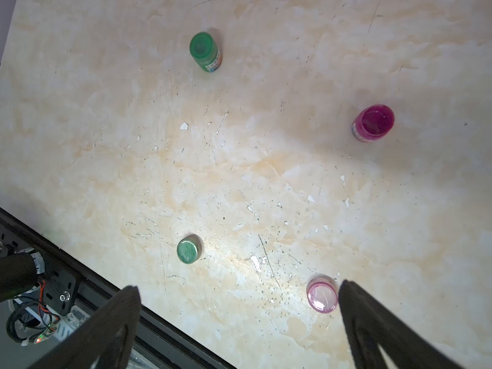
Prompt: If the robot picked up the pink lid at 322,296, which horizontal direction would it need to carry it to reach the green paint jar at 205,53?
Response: Left.

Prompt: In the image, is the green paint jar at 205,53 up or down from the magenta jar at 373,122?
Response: Up.

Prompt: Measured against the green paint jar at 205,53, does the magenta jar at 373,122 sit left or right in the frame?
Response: Right.

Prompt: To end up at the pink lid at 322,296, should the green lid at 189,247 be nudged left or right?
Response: Right.

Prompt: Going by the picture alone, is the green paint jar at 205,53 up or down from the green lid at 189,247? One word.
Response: Up.

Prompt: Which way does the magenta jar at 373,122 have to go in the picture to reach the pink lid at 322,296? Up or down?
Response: Down.

